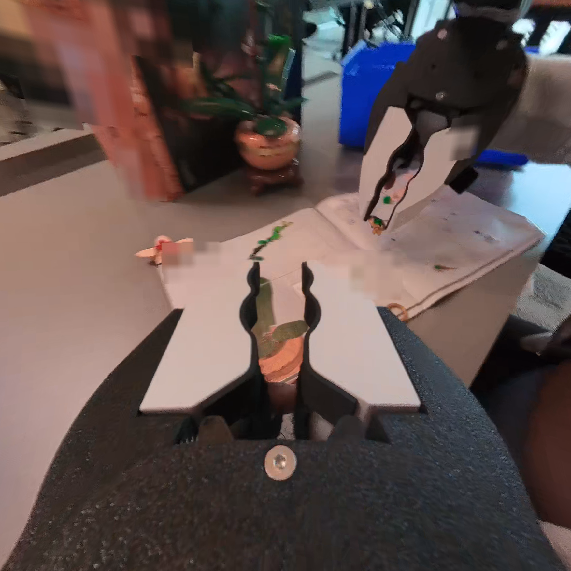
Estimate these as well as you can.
Out of point (x=435, y=286) and point (x=183, y=399), closest to the camera is point (x=183, y=399).
Out of point (x=229, y=92) and point (x=397, y=409), closest to the camera is point (x=397, y=409).
Out of point (x=10, y=389) and point (x=191, y=193), closest to the camera is point (x=10, y=389).
Point (x=455, y=316) lies at roughly 9.2 inches from the camera.
